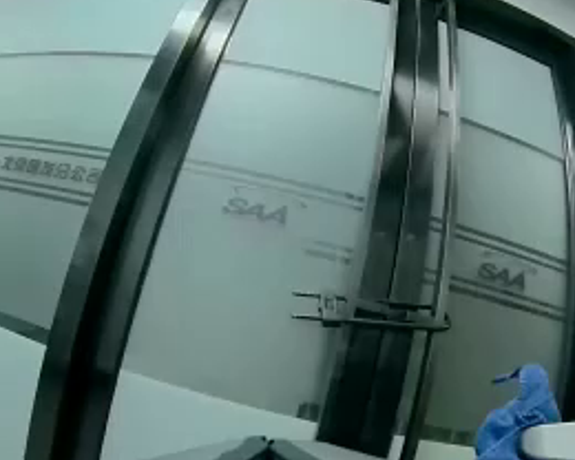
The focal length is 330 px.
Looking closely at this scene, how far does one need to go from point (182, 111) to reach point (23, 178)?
0.624 metres

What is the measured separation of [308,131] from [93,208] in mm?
704

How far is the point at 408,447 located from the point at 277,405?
37.4 centimetres

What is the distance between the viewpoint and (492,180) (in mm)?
1098

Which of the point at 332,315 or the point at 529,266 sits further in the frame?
the point at 529,266

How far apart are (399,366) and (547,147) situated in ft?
3.544

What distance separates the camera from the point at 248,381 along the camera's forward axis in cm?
83.5

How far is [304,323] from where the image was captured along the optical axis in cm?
89.7

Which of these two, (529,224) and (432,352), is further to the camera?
(529,224)

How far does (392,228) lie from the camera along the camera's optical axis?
3.283 feet

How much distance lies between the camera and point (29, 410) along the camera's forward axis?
73.9 cm

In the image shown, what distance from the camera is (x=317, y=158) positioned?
3.490 ft

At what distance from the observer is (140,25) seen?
4.069ft

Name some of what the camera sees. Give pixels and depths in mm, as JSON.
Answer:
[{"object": "cloth", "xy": [523, 419], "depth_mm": 199}]

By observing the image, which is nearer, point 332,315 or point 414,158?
point 332,315

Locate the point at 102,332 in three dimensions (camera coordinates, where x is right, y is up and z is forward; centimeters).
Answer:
(-52.5, -28.2, 83.1)

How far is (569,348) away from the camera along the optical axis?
912mm

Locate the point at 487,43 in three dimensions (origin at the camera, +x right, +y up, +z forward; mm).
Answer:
(901, 868, 1335)
